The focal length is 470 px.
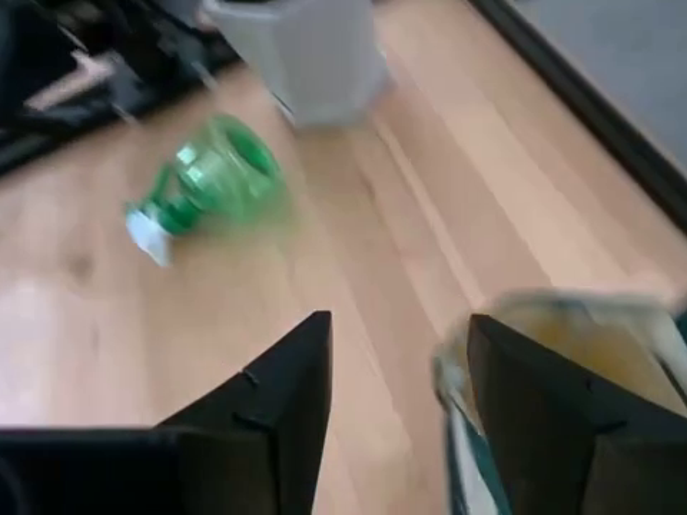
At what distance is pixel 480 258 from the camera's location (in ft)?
1.186

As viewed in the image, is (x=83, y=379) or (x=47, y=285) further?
(x=47, y=285)

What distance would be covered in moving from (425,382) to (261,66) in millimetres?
311

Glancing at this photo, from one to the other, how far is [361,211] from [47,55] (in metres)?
0.255

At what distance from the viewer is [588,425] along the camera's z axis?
6.0 cm

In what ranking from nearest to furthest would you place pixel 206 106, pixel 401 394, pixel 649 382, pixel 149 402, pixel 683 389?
pixel 683 389 → pixel 649 382 → pixel 401 394 → pixel 149 402 → pixel 206 106

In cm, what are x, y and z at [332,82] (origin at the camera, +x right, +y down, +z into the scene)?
(-1.0, -16.1, 42.7)

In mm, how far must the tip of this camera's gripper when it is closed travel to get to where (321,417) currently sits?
29

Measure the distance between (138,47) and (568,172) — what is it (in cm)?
47.3

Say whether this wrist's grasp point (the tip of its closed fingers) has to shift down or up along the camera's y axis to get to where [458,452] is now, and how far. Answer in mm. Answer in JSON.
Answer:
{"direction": "down", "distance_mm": 66}

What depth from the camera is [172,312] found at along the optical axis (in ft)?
1.385

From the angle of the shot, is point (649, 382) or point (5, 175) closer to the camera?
point (649, 382)

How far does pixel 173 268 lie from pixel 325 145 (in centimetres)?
18.9

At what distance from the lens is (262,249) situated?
0.427 meters

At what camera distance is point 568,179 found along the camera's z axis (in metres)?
0.370

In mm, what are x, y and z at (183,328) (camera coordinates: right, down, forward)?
(-139, 62, 411)

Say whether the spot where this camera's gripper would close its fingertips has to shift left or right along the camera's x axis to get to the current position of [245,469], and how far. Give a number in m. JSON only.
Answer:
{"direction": "left", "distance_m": 0.025}

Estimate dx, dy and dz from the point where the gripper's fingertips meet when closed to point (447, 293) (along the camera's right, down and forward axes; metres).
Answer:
(0.065, 0.010, 0.247)

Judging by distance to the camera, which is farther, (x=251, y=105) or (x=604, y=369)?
(x=251, y=105)

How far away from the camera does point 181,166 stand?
406 mm

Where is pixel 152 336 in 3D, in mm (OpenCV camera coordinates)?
(-169, 70, 417)

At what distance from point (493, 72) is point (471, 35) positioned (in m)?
0.062

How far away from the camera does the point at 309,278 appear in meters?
0.398

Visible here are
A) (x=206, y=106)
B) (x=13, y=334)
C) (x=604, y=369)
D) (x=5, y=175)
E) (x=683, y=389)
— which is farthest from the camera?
(x=5, y=175)

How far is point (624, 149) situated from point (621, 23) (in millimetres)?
158

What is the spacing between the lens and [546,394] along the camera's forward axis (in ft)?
0.228

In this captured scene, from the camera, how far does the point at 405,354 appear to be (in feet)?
1.129
